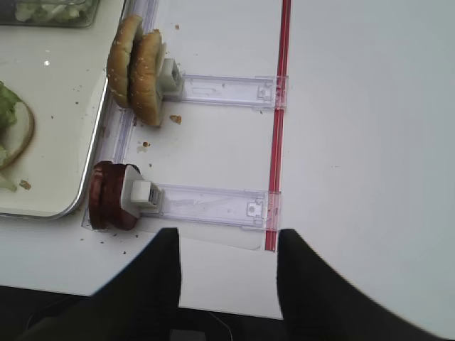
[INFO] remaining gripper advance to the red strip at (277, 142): 243 millimetres.
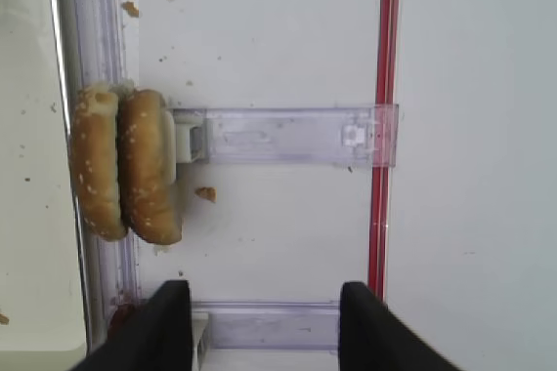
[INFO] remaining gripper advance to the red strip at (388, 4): 196 millimetres.
